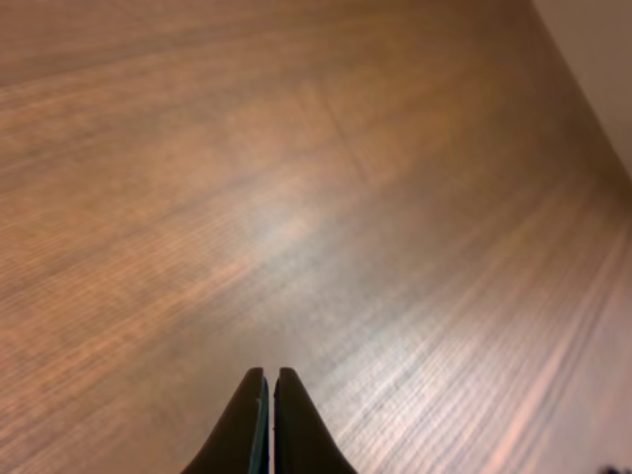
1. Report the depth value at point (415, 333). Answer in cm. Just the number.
33.0
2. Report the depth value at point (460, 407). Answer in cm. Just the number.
33.7
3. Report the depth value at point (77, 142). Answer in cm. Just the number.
22.2
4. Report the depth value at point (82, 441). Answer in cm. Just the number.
18.9
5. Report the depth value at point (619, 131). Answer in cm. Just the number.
64.9
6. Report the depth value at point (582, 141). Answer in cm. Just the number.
59.9
